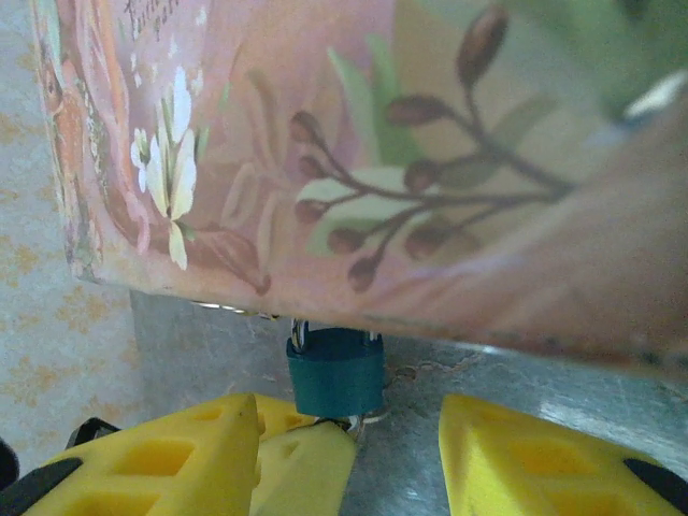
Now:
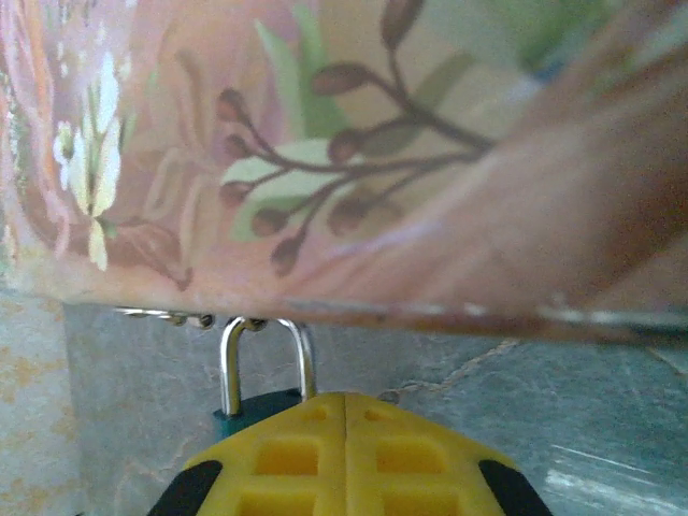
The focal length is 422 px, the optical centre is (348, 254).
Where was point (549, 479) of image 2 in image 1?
hidden
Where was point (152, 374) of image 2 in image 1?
[203, 324]
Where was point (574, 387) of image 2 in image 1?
[570, 387]
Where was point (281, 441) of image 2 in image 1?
moved
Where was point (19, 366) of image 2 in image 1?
[91, 302]
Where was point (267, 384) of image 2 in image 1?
hidden
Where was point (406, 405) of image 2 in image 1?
[423, 383]
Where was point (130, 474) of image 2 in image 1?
[185, 405]
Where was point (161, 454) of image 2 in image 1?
[211, 392]
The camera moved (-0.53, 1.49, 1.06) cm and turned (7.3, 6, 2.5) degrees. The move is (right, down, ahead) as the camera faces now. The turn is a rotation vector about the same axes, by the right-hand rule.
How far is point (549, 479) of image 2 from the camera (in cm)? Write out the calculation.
Same point in image 1: hidden, so can't triangulate
Depth ≈ 10.5 cm
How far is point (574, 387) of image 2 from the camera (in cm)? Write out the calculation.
Same point in image 1: (570, 387)
Lens distortion: small
Corrected for the turn = (570, 387) rotated by (-7.3, -6, -2.5) degrees = (532, 431)
Parallax in y = 431 - 387 = 44 px
Pixels from centre = 431 - 254 = 177 px
Depth = (focal length × move down - pixels from centre × move ahead) / parallax = (422 × 1.49 - 177 × 1.06) / 44 = (628.78 - 187.62) / 44 = 441.16 / 44 = 10.0 cm
